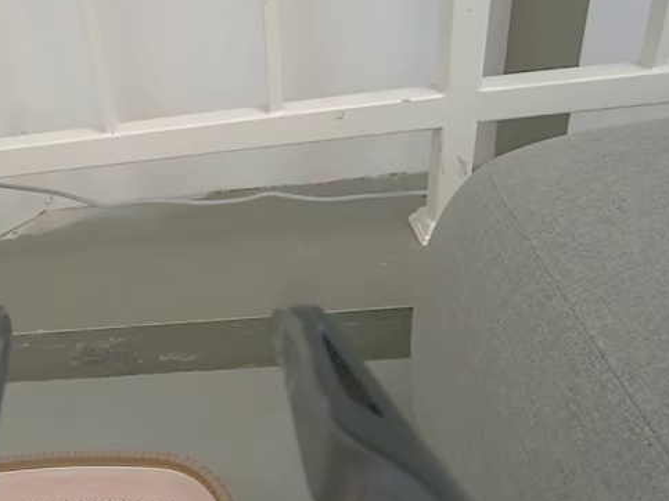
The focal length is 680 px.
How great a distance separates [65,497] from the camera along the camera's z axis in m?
0.51

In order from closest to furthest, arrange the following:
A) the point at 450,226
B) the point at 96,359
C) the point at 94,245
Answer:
the point at 450,226, the point at 96,359, the point at 94,245

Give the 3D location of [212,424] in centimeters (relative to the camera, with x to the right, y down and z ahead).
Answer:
(-12.4, 18.6, 72.0)

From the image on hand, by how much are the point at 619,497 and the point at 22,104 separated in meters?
0.93

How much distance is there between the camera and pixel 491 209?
1.611 feet

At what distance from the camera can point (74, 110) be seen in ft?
3.22

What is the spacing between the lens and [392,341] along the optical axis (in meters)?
0.80

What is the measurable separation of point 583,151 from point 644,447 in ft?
0.76

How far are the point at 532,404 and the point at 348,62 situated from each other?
739 mm

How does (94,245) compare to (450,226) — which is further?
(94,245)

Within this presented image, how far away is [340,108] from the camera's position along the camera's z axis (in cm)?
80.3

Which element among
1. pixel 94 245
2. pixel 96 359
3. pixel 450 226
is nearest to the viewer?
pixel 450 226

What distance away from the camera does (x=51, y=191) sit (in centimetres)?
98.9

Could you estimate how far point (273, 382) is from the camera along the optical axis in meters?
0.78

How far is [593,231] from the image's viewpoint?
42.0 centimetres

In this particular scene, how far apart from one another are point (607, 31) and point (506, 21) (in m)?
0.12

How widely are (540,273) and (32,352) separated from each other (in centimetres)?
57.3

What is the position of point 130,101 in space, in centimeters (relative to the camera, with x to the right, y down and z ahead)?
(-29.4, -22.6, 98.8)

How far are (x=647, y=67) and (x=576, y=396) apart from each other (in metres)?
0.61

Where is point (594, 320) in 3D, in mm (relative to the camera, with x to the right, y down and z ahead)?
(120, 34, 373)

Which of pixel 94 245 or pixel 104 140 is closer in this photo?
pixel 104 140

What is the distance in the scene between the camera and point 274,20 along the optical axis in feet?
2.44

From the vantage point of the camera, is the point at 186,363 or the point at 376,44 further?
the point at 376,44
